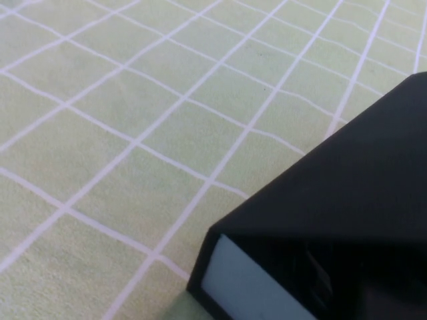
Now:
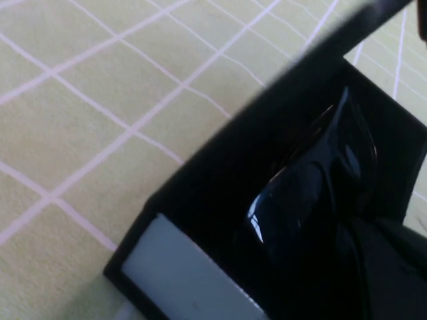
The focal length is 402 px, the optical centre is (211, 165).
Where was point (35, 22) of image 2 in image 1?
[115, 100]
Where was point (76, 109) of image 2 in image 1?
[160, 170]
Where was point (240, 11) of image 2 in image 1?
[289, 43]
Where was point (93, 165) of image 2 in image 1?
[183, 219]
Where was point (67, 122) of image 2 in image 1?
[156, 184]
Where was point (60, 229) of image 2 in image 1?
[166, 282]
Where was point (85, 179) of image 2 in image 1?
[179, 233]
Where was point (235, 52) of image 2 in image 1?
[291, 85]
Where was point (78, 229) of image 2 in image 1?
[181, 279]
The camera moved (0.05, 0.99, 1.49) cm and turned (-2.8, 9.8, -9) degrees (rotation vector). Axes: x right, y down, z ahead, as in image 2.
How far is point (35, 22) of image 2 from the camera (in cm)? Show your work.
Same point in image 1: (115, 100)
Lens distortion: small
With the camera's turn undone = (115, 100) rotated by (2.8, -9.8, 9) degrees = (51, 55)
Parallax in y = 55 - 22 = 33 px
Pixels from centre = 55 - 165 = -110 px
Depth = (focal length * move down - pixels from centre * move ahead) / parallax = (402 * 0.99 - (-110) * 1.49) / 33 = (397.98 - (-163.9)) / 33 = 561.88 / 33 = 17.0 cm
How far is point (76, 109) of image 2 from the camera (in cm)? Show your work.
Same point in image 1: (160, 170)
Lens distortion: small
With the camera's turn undone = (160, 170) rotated by (2.8, -9.8, 9) degrees = (89, 136)
Parallax in y = 136 - 109 = 27 px
Pixels from centre = 136 - 165 = -29 px
Depth = (focal length * move down - pixels from centre * move ahead) / parallax = (402 * 0.99 - (-29) * 1.49) / 27 = (397.98 - (-43.21)) / 27 = 441.19 / 27 = 16.3 cm
